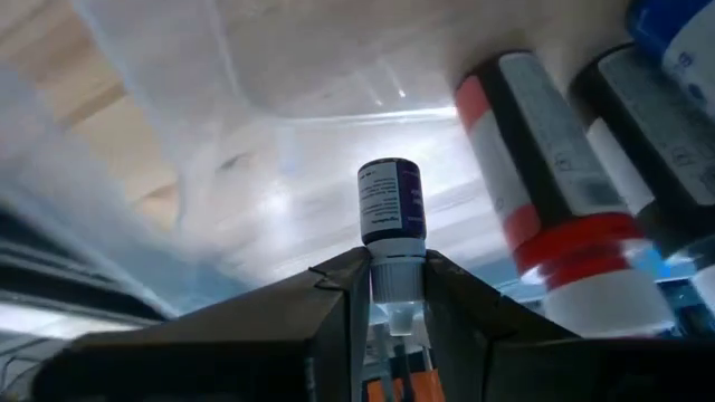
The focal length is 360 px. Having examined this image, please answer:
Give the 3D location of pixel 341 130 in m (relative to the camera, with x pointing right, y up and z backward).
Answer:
(-0.010, 0.031, -0.156)

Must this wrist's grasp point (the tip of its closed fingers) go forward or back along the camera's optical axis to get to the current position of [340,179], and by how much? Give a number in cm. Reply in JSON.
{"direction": "forward", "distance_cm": 7.6}

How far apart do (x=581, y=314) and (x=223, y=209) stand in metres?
0.162

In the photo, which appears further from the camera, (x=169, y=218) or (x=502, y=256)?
(x=502, y=256)

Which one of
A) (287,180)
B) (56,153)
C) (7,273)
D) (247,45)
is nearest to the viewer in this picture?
(247,45)

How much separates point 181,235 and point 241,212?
0.128 ft

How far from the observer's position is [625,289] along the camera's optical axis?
0.087 m

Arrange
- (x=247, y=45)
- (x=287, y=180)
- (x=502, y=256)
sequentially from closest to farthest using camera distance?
(x=247, y=45) → (x=287, y=180) → (x=502, y=256)

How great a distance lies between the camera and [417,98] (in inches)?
5.85

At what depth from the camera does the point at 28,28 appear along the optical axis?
9.9cm

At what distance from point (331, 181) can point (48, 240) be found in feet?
0.477

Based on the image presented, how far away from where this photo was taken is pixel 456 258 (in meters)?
0.311

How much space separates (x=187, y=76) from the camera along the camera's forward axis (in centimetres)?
12.0

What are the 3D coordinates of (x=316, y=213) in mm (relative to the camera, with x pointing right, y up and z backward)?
(-27, -7, -210)

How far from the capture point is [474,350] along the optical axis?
0.066 metres

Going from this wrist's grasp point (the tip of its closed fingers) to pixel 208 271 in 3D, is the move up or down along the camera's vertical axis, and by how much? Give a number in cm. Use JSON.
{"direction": "down", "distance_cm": 2.9}

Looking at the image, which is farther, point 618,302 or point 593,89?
point 593,89

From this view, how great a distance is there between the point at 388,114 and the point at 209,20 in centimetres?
7.5

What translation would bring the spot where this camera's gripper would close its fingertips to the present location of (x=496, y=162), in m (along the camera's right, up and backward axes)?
(0.031, 0.031, -0.005)

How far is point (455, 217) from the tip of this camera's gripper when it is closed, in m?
0.146

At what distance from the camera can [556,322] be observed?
0.312 ft

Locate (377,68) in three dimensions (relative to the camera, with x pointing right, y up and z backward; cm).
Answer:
(0.5, 4.9, -13.2)

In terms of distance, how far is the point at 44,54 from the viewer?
10.5 cm

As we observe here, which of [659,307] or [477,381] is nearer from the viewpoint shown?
[477,381]

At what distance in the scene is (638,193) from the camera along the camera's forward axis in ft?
0.361

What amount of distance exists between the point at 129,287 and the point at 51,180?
0.120 meters
